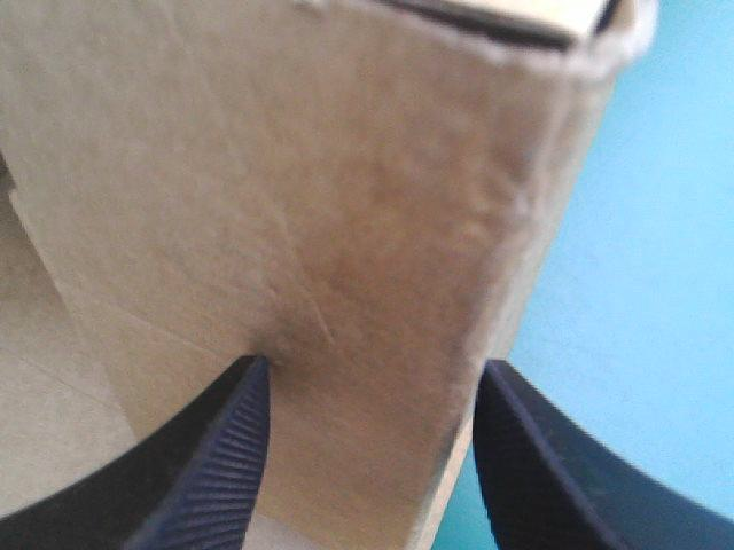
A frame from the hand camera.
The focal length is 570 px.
**Question:** Please tell me the depth of point (732, 117) as seen from the camera. Roughly is fine. Use a full sentence.
**Answer:** Measured from the camera, point (732, 117) is 27 centimetres away.

**Question:** Not the pixel distance, the real one: how far is point (685, 377) from point (64, 524)? Roughly is fine. Use a full sentence.
**Answer:** Measured point to point, point (685, 377) and point (64, 524) are 23 centimetres apart.

**Question:** What's the distance from my viewpoint to point (681, 65)? Roughly is fine. Use a full sentence.
**Answer:** From where the picture was taken, point (681, 65) is about 29 centimetres away.

